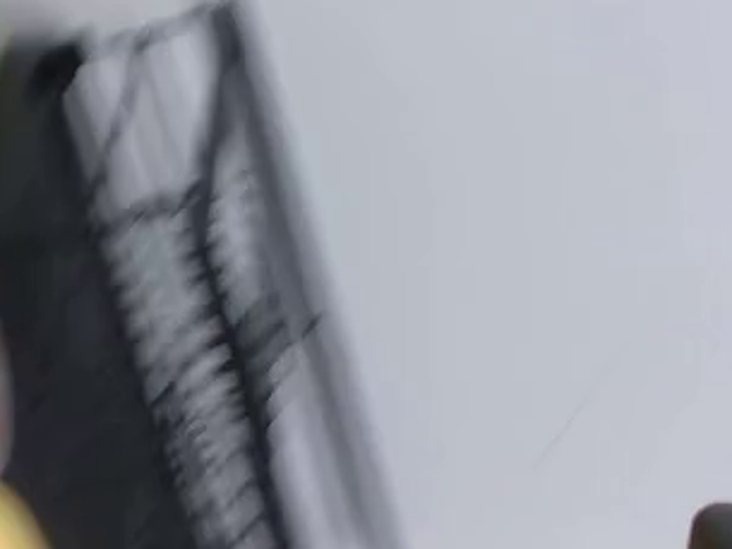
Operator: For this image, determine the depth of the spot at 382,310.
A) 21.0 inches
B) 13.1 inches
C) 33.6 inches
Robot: C
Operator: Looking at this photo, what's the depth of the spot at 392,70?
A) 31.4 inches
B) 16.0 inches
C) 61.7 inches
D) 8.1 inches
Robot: A
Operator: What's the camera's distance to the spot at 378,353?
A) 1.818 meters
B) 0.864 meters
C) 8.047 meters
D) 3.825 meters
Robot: B
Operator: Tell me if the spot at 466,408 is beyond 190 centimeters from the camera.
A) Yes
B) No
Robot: B
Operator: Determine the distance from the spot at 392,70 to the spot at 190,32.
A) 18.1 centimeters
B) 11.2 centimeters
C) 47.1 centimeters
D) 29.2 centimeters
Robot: B
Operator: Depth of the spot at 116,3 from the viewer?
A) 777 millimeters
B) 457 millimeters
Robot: A
